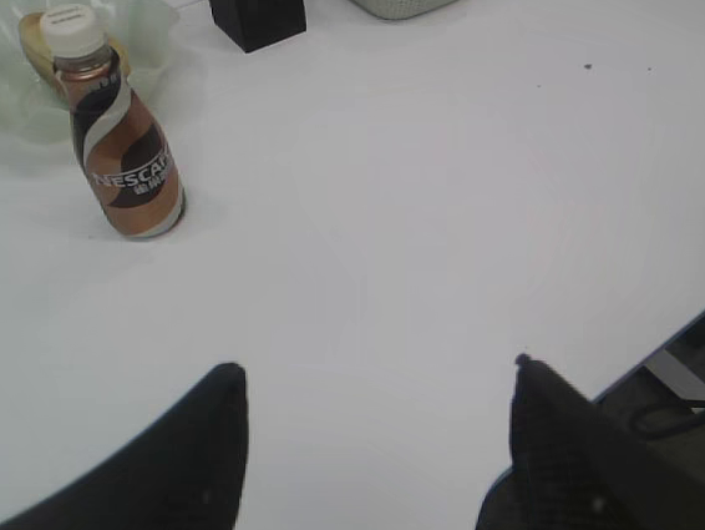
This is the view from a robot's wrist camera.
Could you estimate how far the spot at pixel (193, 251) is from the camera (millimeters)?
About 454 mm

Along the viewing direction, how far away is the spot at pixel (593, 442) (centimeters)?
About 8.8 cm

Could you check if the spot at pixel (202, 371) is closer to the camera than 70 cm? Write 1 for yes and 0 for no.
1

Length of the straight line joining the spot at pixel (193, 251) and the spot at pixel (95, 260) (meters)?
About 0.070 m

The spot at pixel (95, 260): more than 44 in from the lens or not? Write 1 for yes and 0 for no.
0

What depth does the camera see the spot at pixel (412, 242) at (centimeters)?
About 45.5 cm

